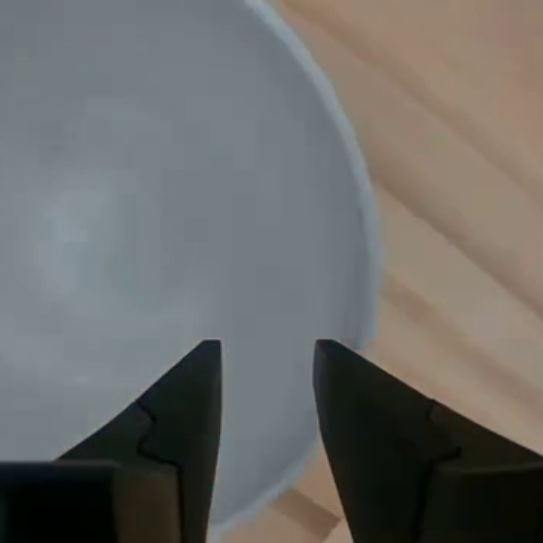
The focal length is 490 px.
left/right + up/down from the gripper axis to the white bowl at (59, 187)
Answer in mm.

It's 70 millimeters to the left and 24 millimeters up.

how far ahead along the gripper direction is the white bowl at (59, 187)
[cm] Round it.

8 centimeters forward.

